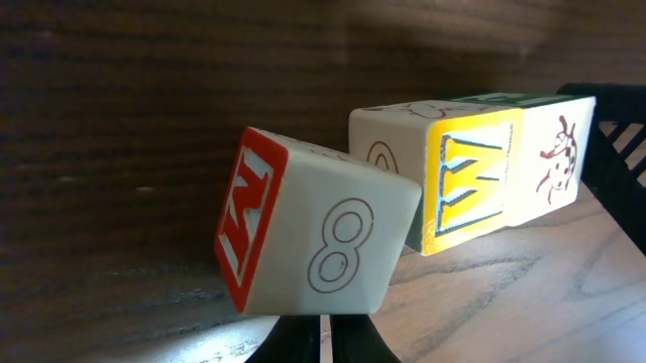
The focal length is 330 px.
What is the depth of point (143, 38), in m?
0.063
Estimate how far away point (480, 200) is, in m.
0.075
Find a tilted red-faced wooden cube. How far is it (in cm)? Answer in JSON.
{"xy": [302, 237], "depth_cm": 5.6}
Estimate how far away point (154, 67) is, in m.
0.065
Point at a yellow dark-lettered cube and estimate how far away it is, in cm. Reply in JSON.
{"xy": [469, 182], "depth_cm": 7.1}
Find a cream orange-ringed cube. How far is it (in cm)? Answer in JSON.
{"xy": [389, 151], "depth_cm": 7.3}
